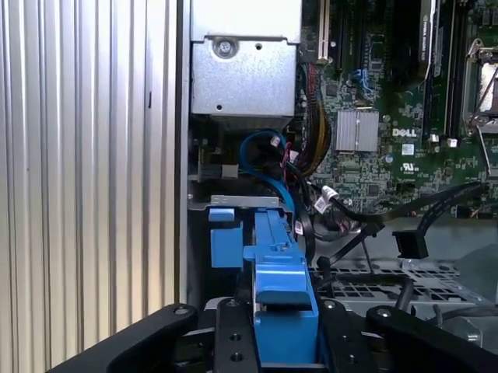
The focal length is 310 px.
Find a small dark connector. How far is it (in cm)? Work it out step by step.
Location: (412, 246)
Edges: (410, 230), (410, 258)
Apparent span = 258 - 230 = 28 px
Physical span ~ 1.4 cm
Depth = focal length * physical span / apparent span = 310 * 1.4 / 28 = 15.5 cm
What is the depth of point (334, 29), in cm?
31.5
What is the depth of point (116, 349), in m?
0.085
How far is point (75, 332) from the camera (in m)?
0.367
